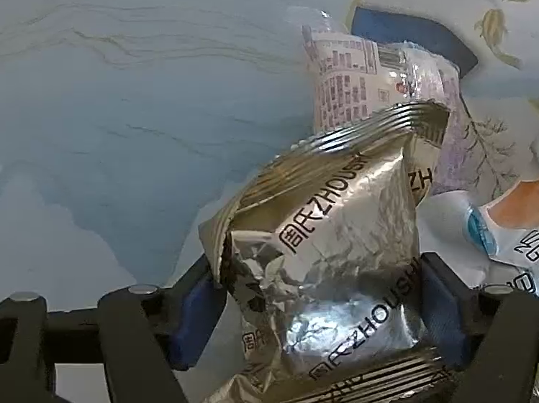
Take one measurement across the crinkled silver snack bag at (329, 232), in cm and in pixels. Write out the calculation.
True span ≈ 6.5 cm
Endpoints: (319, 136), (345, 373)
Apparent span = √((345 − 319)² + (373 − 136)²) = 238 px
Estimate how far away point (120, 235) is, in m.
0.194
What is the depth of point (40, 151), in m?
0.211
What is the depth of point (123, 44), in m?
0.255
